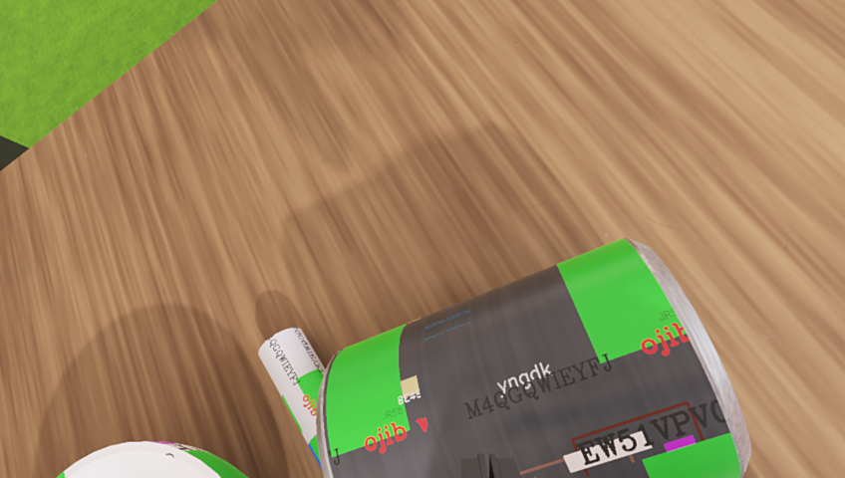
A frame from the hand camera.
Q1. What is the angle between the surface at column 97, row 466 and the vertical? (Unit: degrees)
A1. ~7 deg.

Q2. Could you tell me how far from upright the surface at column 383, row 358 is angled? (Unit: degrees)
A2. ~51 deg.

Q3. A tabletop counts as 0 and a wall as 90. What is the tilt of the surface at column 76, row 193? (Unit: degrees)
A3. ~0 deg.

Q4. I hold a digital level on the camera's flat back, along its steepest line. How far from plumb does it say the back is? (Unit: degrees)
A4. ~65 deg.

